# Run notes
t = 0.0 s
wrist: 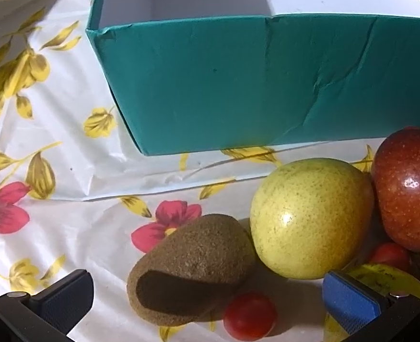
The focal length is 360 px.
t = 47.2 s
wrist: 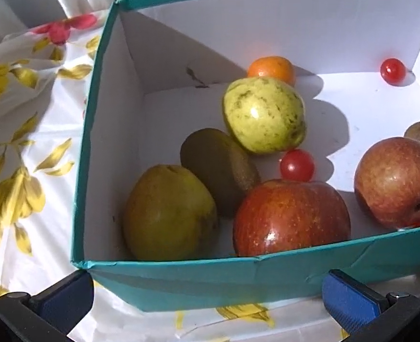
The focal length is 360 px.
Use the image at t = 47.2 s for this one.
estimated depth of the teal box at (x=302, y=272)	15.9 centimetres
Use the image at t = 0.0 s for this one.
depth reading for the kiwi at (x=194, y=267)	16.1 centimetres
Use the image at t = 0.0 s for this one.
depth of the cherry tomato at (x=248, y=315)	16.8 centimetres
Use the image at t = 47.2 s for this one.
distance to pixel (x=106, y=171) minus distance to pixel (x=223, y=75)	-12.1 centimetres
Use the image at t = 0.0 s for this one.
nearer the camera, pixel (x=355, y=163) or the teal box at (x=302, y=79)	The teal box at (x=302, y=79)
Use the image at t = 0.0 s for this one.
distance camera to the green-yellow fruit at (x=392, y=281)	13.7 centimetres
